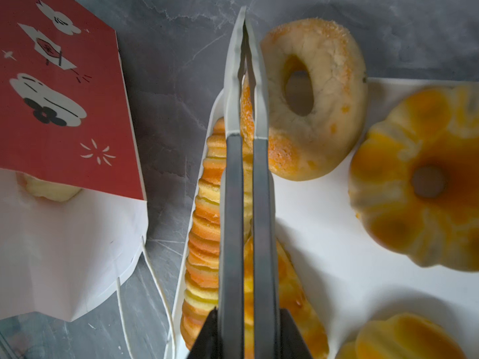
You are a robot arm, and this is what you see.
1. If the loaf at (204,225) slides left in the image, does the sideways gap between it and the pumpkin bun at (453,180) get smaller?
no
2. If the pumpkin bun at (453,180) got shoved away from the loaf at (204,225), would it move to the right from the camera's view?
yes
